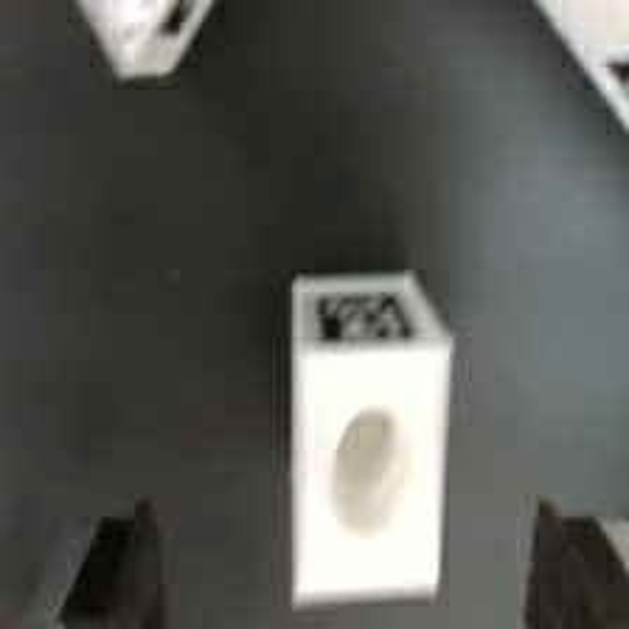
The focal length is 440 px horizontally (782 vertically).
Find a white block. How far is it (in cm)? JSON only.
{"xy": [372, 358], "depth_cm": 8.8}
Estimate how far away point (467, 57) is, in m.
0.110
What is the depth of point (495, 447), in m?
0.127
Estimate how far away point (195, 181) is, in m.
0.109
